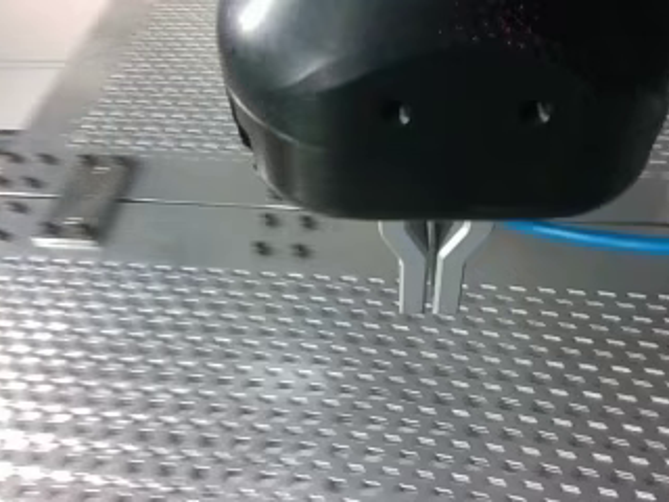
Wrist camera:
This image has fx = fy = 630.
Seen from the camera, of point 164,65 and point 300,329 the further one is point 164,65.
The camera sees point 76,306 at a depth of 470 millimetres.
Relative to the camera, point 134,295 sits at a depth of 471 millimetres.
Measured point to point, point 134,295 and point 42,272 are 79 millimetres apart.
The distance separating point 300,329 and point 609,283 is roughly 218 millimetres.
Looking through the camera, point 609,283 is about 433 millimetres away.
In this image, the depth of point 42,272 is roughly 495 millimetres.
